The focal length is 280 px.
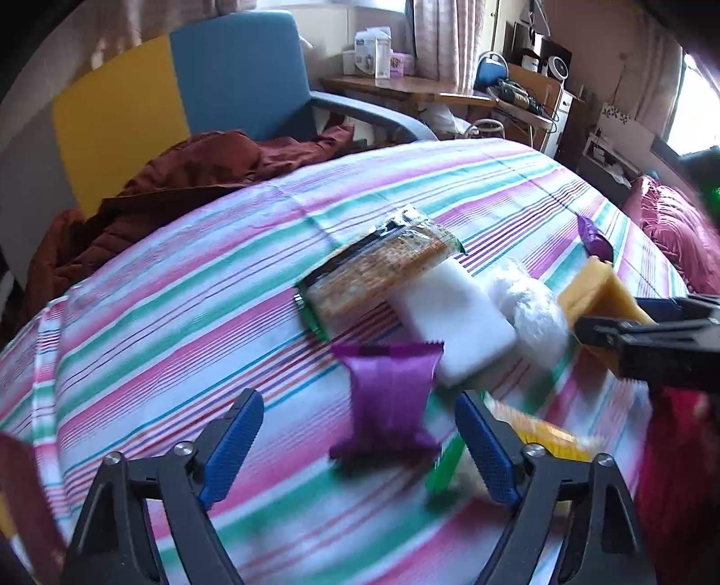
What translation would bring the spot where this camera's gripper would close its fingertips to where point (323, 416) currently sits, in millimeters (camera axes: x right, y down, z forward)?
(-19, 20, 13)

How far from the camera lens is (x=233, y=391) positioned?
0.148 metres

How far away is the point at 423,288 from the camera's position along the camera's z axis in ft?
0.562

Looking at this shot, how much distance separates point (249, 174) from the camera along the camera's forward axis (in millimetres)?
353

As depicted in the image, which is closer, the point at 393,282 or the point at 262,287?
the point at 393,282

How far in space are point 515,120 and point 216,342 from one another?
198.6 centimetres

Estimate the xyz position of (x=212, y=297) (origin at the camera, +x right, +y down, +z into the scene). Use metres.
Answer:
(-0.110, -0.013, 0.188)

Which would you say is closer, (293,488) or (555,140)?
(293,488)

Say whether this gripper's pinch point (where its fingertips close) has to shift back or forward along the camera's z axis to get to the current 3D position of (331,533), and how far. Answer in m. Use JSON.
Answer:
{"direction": "back", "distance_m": 0.026}

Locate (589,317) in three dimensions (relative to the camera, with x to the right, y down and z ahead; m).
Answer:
(0.147, 0.002, 0.130)

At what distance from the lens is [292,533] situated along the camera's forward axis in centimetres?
10.3

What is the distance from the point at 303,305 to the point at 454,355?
9.8cm

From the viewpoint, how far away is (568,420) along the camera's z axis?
0.439ft

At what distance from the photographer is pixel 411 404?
117mm

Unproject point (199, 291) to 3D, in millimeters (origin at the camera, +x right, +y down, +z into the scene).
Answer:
(-124, -18, 191)

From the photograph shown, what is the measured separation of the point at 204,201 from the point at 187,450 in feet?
1.064

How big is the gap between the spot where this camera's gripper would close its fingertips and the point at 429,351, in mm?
39

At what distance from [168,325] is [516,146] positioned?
25.25 inches

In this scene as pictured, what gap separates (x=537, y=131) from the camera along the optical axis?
1277 mm

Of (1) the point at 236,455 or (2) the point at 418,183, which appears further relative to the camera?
(2) the point at 418,183

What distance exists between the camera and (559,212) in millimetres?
282

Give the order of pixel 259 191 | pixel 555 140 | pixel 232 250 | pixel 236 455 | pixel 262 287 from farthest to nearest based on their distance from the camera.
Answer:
pixel 555 140 → pixel 259 191 → pixel 232 250 → pixel 262 287 → pixel 236 455

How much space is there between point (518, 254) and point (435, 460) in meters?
0.198

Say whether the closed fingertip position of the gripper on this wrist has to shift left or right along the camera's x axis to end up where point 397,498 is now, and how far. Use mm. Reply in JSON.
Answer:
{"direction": "right", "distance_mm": 20}

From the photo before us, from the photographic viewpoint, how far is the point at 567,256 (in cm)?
22.9

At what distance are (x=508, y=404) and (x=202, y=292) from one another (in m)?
0.230

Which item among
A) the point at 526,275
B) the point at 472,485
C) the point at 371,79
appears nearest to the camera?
the point at 472,485
